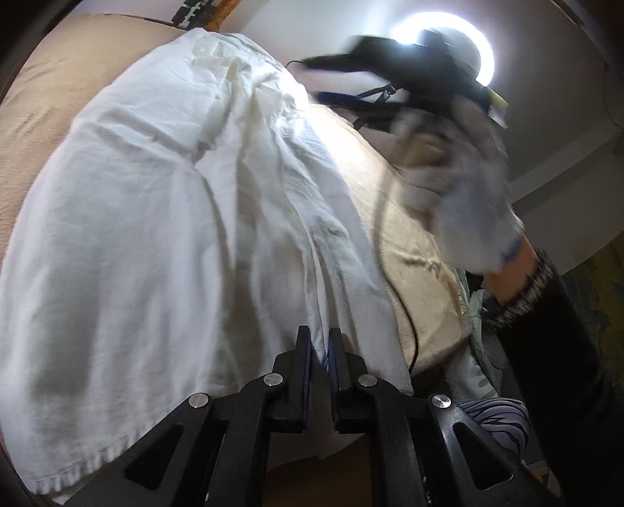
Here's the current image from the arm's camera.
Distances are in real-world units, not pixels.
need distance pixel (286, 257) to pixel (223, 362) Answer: 73 mm
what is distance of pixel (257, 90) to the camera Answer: 202 mm
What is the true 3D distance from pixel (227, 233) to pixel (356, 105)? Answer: 207 mm
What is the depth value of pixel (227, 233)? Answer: 115 mm
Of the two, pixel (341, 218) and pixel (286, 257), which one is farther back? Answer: pixel (341, 218)
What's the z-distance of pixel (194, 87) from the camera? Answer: 136 mm
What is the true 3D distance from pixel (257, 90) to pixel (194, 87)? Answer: 87 mm
